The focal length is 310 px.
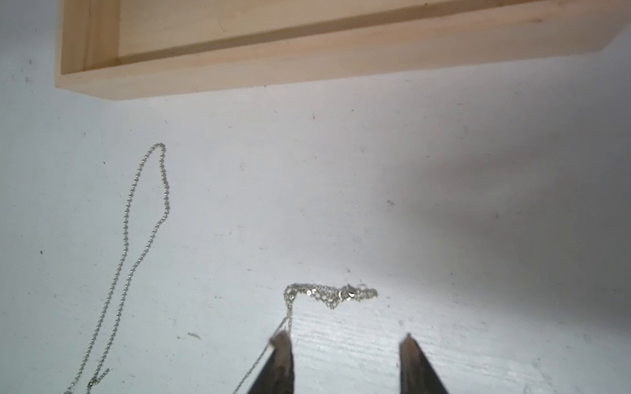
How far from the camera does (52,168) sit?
278mm

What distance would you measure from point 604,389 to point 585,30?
0.449 feet

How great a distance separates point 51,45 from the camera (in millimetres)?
280

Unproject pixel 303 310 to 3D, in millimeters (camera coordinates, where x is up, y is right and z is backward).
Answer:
(-59, -5, -184)

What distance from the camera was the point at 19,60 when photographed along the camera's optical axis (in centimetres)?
29.8

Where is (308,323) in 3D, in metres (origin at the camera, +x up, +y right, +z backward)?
(-0.066, -0.002, -0.183)

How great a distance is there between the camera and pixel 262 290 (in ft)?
0.64

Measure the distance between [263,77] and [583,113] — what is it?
0.16 metres

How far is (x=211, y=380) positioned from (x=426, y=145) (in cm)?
18.8

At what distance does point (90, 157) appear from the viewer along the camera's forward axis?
0.850 ft

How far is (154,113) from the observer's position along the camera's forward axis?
0.23 m

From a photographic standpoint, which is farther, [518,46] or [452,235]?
[452,235]

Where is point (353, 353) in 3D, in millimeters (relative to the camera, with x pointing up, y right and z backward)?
(-77, 22, -172)

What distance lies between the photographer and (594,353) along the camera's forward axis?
128mm

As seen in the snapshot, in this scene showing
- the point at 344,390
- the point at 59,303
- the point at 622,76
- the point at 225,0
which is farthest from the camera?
the point at 59,303

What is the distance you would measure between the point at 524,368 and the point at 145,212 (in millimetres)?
242

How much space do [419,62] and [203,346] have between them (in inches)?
8.05

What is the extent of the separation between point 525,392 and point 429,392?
0.340 ft

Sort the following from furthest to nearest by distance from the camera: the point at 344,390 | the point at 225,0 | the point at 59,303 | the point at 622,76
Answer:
the point at 59,303 → the point at 225,0 → the point at 344,390 → the point at 622,76

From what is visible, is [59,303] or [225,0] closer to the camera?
[225,0]

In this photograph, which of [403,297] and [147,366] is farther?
[147,366]

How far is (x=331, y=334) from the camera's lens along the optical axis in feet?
0.58

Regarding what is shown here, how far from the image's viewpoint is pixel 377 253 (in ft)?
0.54
